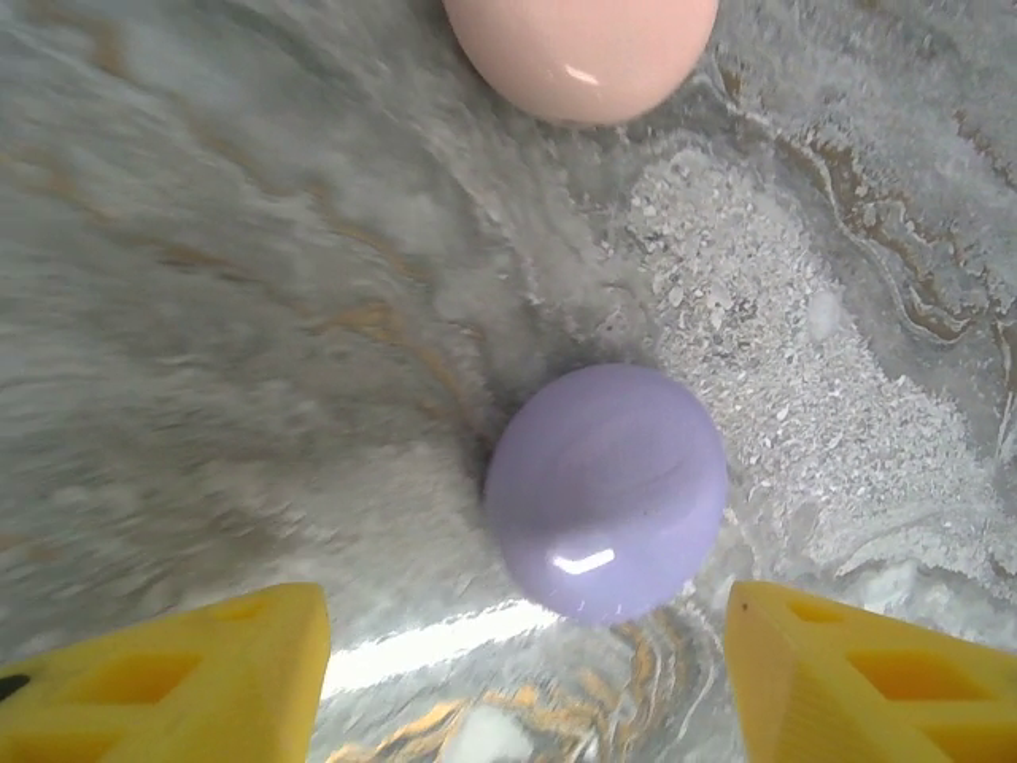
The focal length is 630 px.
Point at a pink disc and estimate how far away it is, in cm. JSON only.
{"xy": [580, 54], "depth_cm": 9.6}
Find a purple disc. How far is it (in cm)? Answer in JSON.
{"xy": [607, 491], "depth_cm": 10.8}
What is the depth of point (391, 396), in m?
0.11
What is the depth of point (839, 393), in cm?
16.4
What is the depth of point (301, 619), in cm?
7.9
